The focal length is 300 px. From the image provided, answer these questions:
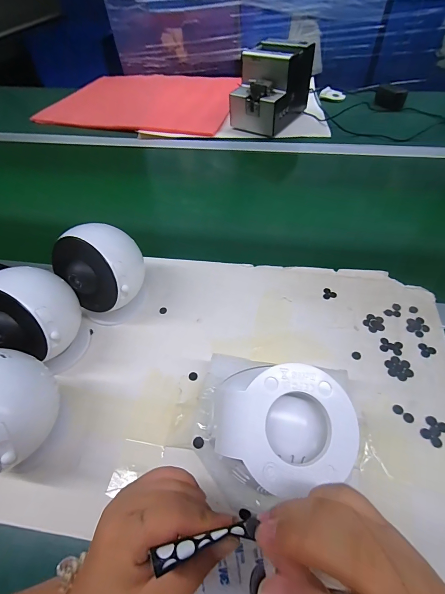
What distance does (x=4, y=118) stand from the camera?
1.058m

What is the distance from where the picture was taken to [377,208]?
100.9 centimetres

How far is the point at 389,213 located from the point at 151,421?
39.60 inches

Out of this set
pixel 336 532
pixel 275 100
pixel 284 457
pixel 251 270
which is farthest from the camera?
pixel 275 100

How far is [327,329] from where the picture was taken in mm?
385

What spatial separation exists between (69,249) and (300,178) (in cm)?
98.1

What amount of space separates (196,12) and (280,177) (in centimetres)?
55.6

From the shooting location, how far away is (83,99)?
0.959m

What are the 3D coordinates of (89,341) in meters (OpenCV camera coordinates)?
(-0.174, 0.058, 0.390)

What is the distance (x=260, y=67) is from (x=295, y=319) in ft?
2.025

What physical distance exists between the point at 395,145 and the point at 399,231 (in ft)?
1.133

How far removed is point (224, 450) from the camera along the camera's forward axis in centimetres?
20.4

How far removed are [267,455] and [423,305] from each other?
1.073 feet

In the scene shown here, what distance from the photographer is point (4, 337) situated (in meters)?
0.307

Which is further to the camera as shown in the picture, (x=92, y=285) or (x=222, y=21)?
(x=222, y=21)

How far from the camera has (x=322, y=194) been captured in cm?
108.8

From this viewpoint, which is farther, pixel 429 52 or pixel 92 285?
pixel 429 52

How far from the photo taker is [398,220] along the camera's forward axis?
974 mm

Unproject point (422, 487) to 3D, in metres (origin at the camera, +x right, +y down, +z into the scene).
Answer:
(0.188, 0.178, 0.279)

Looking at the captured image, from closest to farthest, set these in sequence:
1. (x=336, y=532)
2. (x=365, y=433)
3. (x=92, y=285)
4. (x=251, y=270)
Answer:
(x=336, y=532) → (x=365, y=433) → (x=92, y=285) → (x=251, y=270)

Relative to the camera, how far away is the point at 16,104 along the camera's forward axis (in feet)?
3.409

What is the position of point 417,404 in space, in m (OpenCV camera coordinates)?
(0.211, 0.116, 0.322)
